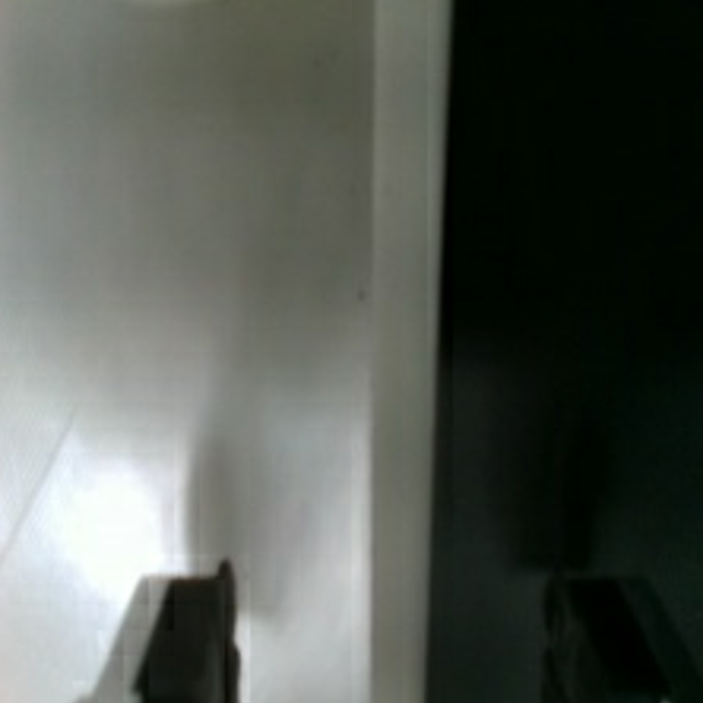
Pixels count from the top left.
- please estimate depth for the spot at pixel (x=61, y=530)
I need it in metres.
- Around 0.103m.
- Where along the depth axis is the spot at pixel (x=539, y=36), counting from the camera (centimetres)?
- Around 8.1cm.
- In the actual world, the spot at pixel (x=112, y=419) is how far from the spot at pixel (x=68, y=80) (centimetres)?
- Around 3.5cm.
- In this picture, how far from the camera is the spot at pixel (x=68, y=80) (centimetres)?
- Around 8.5cm.
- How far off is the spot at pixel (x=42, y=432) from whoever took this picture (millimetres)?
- Around 98mm.
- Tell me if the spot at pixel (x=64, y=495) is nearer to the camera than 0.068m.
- Nope.
